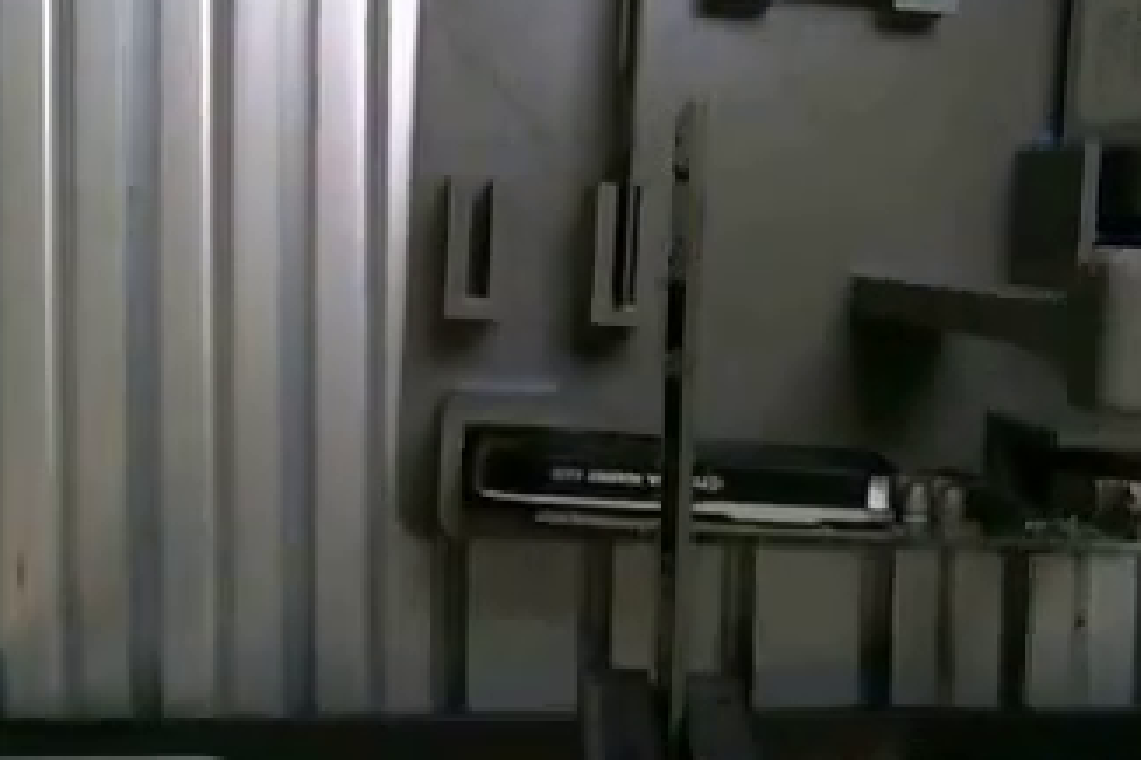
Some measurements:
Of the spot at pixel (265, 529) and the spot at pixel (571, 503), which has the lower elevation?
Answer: The spot at pixel (265, 529).
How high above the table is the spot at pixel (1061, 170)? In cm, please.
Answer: 3.8 cm.
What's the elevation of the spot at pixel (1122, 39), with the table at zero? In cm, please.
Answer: 4.5 cm.
